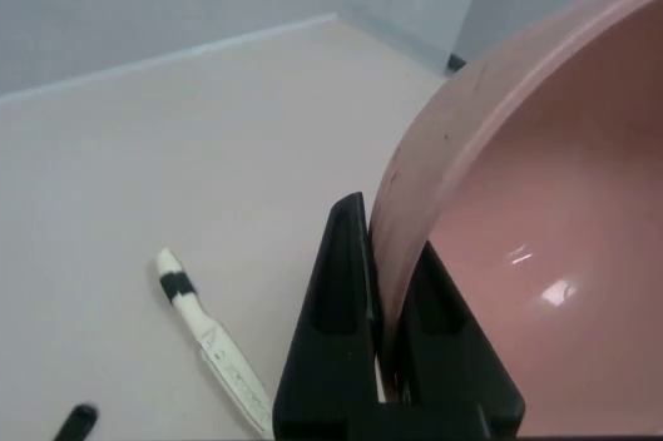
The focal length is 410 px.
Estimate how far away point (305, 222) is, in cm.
46.1
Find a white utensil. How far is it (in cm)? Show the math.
Location: (212, 351)
Endpoints: (201, 354), (229, 335)
Apparent size = sqrt((229 - 201)^2 + (354 - 335)^2) = 34 px
Real size ≈ 2.6 cm
Depth = focal length * real size / apparent size = 410 * 2.6 / 34 = 31.4 cm
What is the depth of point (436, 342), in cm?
7.3
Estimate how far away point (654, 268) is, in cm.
14.5
